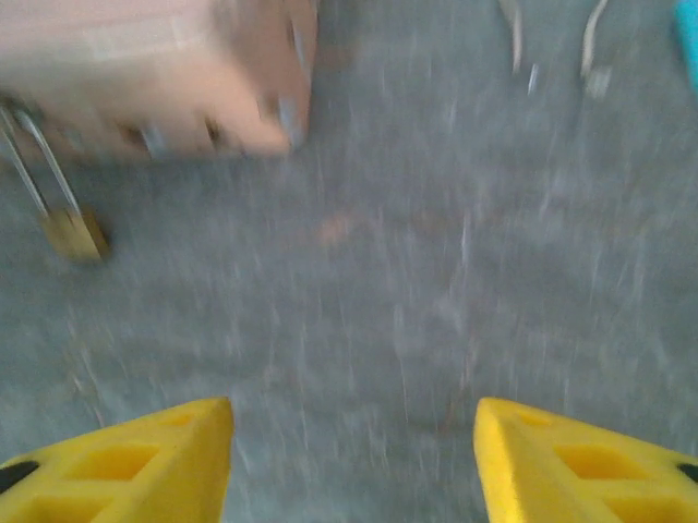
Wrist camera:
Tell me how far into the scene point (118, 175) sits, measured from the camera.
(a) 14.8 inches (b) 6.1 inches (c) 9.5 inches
c
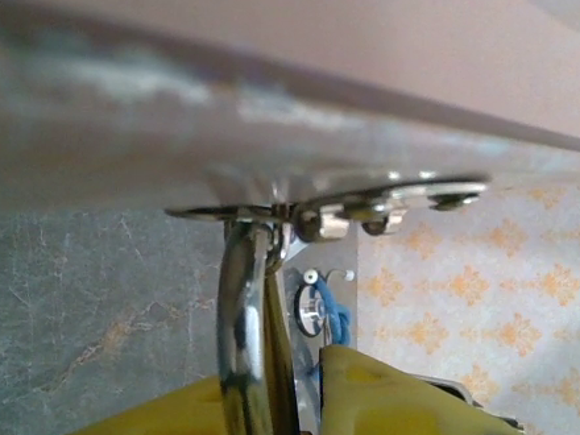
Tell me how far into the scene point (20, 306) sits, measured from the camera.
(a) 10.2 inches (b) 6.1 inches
b
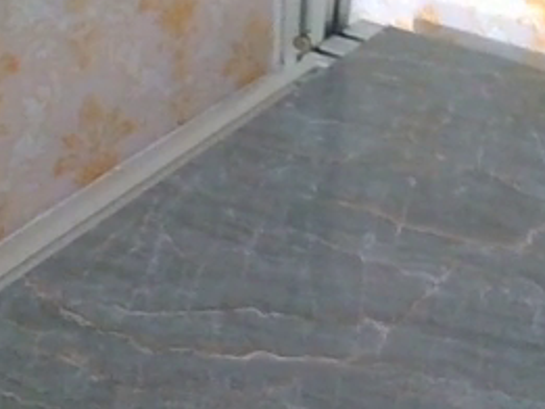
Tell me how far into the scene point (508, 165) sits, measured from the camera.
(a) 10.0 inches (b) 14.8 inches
b
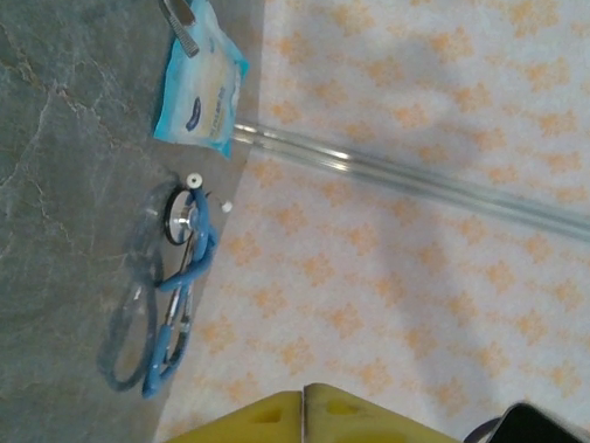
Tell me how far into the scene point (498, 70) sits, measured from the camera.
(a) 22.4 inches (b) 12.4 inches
a
